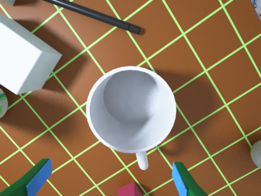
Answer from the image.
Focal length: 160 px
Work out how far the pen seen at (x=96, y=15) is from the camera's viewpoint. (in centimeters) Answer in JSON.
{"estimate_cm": 19.2}
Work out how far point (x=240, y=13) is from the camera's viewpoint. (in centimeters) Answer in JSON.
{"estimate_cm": 19.8}
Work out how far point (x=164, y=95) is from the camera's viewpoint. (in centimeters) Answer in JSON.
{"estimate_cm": 17.4}
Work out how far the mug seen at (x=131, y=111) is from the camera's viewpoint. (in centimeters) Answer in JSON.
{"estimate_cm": 21.9}
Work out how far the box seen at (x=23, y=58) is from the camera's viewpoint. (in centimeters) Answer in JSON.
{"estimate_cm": 16.4}
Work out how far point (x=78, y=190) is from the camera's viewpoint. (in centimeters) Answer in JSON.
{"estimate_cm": 24.9}
